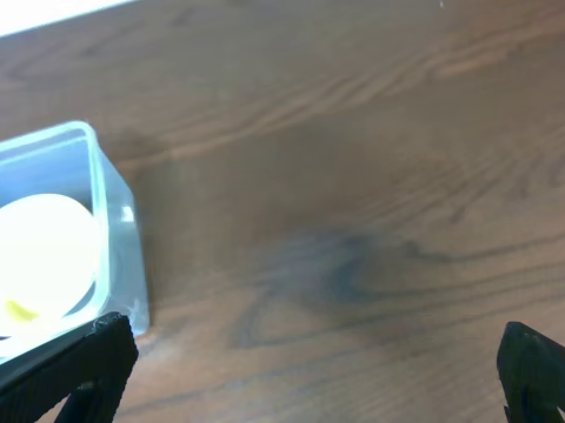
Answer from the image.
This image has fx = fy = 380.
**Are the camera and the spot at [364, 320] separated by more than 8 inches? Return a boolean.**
true

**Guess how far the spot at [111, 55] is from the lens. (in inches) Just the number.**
21.4

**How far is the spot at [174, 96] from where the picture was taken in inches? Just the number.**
19.2

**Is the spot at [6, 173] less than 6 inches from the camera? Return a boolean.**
false

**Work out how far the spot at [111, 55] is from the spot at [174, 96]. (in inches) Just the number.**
5.4

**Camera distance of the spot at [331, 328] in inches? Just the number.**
12.7

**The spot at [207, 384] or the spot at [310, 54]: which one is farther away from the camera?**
spot at [310, 54]

